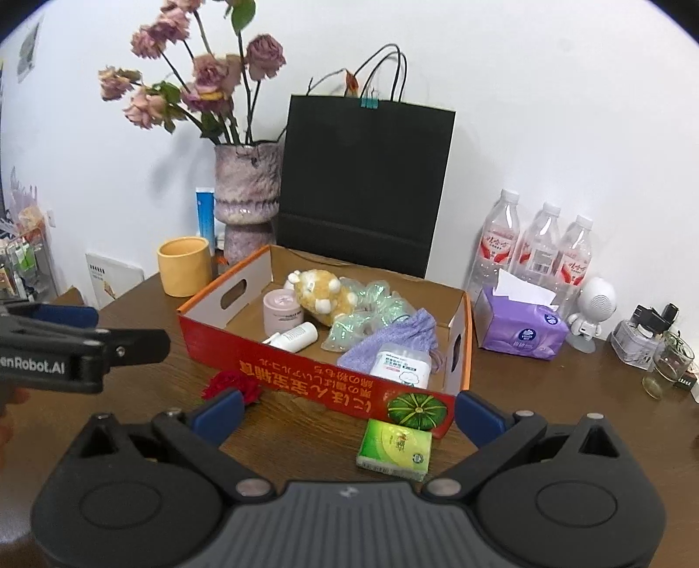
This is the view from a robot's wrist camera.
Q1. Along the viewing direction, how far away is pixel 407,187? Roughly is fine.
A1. It's roughly 43 cm from the lens.

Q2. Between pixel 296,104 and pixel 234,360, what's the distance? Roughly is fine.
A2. I'd say 38 cm.

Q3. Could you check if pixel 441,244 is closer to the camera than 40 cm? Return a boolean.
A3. False

